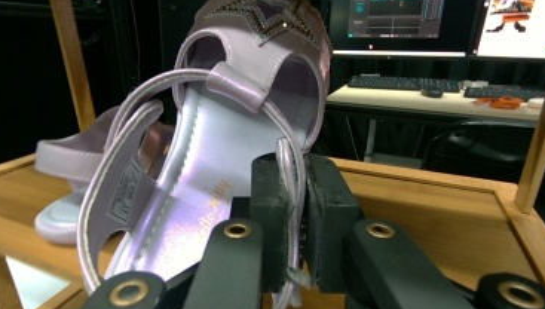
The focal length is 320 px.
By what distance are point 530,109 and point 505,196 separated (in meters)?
0.966

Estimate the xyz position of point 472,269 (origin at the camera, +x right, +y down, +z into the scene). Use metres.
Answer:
(0.115, 0.066, 0.186)

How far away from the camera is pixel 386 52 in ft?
4.746

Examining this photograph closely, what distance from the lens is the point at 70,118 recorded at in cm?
118.7

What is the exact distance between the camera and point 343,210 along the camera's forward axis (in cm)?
7.6

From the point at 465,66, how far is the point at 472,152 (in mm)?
887

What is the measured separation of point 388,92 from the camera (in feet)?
4.255

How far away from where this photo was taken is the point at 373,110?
106.4 cm

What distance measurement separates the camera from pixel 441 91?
4.077ft

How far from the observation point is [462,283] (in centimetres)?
17.5

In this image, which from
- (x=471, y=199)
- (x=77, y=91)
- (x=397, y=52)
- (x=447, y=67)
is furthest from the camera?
(x=447, y=67)

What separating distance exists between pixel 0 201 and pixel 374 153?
1600 mm

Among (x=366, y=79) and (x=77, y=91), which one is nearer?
(x=77, y=91)

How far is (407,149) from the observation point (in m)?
1.761

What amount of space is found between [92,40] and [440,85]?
1.401m

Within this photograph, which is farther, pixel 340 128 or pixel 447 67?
pixel 340 128

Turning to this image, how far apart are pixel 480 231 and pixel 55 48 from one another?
1322 millimetres

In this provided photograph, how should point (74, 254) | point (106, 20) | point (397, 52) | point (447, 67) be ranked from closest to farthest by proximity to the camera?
1. point (74, 254)
2. point (106, 20)
3. point (397, 52)
4. point (447, 67)

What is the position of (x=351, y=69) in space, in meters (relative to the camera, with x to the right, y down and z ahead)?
(0.424, -0.460, 1.762)

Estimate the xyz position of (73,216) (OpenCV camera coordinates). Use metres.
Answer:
(-0.127, 0.039, 0.200)

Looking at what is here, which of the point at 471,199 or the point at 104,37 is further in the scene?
the point at 104,37

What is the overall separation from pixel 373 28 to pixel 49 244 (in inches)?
58.61

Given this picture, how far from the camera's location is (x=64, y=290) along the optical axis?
0.396 m
